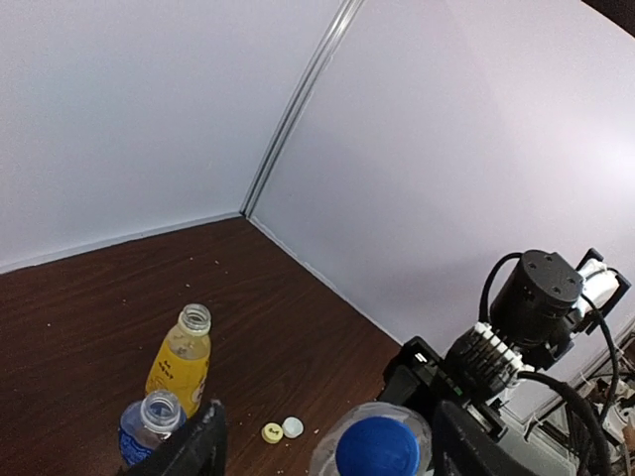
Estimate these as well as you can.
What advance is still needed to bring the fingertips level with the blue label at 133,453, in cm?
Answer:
~5.7 centimeters
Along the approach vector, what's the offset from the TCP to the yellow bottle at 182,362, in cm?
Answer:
~15.5 centimeters
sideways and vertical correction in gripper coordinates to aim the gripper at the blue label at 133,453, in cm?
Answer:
left by 16.3 centimeters, down by 15.7 centimeters
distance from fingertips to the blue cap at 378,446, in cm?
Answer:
~2.0 centimeters
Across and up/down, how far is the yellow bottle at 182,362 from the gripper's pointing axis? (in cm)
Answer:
left by 14.3 centimeters, down by 13.4 centimeters
